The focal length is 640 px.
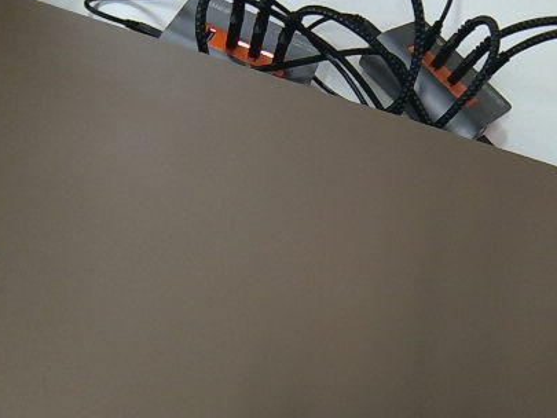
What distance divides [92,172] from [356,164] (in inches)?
5.10

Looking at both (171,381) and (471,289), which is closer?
(171,381)

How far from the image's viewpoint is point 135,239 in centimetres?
29.5

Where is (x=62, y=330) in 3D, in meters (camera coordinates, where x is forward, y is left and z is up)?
(0.270, 0.090, -0.051)

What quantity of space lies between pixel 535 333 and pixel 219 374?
155 mm

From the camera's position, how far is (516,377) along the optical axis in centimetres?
29.2

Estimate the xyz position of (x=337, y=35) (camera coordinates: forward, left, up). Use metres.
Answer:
(0.460, -0.042, 0.123)

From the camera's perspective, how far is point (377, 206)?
0.32 metres

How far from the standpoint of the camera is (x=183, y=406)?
0.26 metres

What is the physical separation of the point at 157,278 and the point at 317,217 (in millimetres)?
81

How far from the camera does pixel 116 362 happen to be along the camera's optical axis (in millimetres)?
267

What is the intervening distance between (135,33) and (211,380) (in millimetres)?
191

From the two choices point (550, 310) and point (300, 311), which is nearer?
point (300, 311)

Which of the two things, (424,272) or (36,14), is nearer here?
(424,272)

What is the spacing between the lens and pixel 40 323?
27.0cm

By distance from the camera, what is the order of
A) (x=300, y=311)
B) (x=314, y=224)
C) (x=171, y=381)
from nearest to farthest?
(x=171, y=381), (x=300, y=311), (x=314, y=224)

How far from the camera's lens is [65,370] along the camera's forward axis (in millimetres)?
262

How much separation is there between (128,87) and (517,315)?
0.23 meters

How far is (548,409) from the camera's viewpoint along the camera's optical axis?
28.7 cm

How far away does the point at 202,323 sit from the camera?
0.28 metres

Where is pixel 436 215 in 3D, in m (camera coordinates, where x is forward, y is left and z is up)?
(0.324, -0.081, -0.003)

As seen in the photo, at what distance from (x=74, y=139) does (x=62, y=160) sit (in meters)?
0.01

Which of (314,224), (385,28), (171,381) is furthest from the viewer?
(385,28)
